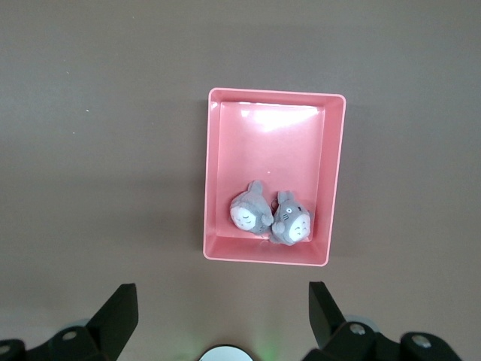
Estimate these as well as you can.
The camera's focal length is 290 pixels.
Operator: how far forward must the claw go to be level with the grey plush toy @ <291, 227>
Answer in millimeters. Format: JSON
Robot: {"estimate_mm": 396}
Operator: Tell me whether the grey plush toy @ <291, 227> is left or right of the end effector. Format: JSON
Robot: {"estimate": "right"}
